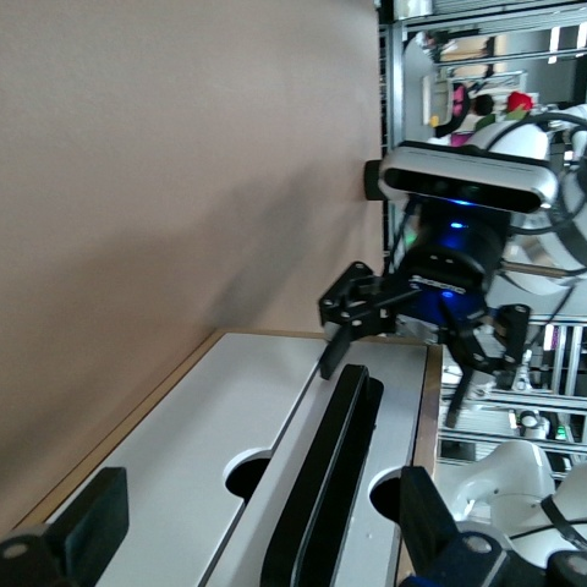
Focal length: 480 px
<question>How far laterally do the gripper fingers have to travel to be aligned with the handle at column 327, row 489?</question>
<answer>Right by 2.8 cm.</answer>
